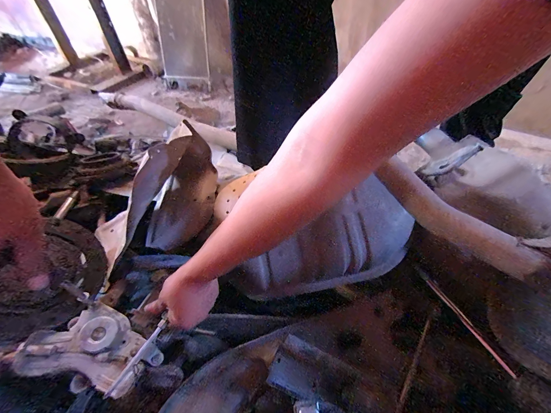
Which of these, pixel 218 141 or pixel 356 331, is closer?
pixel 356 331

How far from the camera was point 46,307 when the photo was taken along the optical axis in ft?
1.333

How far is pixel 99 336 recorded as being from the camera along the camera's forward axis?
0.351m

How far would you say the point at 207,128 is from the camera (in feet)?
2.419

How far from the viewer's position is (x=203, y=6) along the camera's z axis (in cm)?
164.3

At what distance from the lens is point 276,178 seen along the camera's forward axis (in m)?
0.246

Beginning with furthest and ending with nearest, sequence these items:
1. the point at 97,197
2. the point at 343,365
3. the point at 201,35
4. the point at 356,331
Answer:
1. the point at 201,35
2. the point at 97,197
3. the point at 356,331
4. the point at 343,365

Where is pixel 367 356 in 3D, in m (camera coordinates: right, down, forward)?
(0.157, 0.253, 0.421)

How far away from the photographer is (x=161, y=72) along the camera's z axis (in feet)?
6.380

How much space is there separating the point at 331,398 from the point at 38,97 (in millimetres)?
2502

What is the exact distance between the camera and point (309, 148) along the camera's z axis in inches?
8.43

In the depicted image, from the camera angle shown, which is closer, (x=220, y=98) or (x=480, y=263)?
(x=480, y=263)

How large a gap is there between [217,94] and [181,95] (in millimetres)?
246

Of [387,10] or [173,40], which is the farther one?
[173,40]

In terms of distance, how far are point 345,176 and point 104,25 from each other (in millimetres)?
2336

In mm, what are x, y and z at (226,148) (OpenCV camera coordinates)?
(-137, -167, 747)

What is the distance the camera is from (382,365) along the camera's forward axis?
0.408 metres

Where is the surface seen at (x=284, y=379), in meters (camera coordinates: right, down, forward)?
(0.014, 0.248, 0.361)

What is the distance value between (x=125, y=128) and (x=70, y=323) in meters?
1.448

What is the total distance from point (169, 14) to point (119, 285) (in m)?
1.954

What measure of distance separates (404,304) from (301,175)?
40.2 centimetres

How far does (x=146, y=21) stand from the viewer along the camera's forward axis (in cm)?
179.3

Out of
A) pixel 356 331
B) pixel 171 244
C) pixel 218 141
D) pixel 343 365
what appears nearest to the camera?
pixel 343 365
